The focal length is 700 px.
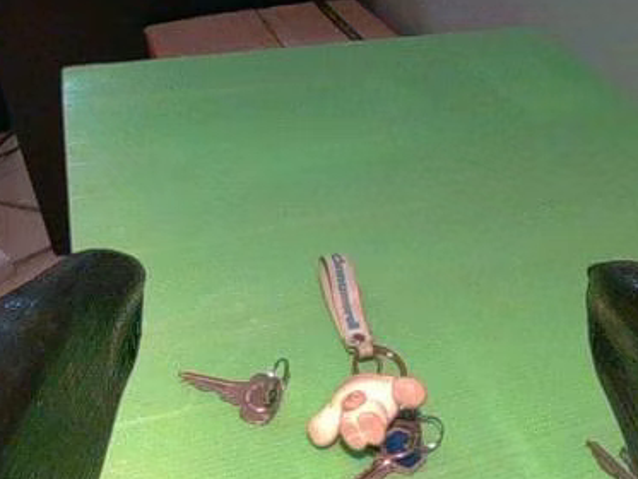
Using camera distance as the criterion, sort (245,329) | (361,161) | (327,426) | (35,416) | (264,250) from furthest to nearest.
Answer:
1. (361,161)
2. (264,250)
3. (245,329)
4. (327,426)
5. (35,416)

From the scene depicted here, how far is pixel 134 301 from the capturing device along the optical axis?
0.095m

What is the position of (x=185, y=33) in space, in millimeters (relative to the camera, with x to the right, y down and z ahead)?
(-175, -270, 903)

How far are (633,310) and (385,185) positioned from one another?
0.390m

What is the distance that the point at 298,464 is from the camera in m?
0.310

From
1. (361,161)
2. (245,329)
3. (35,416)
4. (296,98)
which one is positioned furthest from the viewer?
(296,98)

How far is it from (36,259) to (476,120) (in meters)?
0.849

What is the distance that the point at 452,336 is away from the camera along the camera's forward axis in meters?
0.372

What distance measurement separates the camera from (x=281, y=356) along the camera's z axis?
0.355m

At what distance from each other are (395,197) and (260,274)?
11.7cm

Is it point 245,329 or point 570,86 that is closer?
point 245,329

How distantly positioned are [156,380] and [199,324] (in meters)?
0.042

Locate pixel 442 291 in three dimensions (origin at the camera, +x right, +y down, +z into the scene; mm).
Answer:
(70, 30, 397)

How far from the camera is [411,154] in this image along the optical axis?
1.665 feet

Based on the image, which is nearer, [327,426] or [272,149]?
[327,426]

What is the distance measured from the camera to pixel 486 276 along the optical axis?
1.341 ft

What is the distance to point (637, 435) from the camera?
0.086 metres

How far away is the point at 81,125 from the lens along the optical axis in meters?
0.517

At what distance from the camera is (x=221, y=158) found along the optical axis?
1.618 feet

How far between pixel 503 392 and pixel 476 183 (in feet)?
0.588

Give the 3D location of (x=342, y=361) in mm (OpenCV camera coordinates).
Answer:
(12, 63, 355)

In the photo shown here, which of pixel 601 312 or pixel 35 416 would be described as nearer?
pixel 35 416
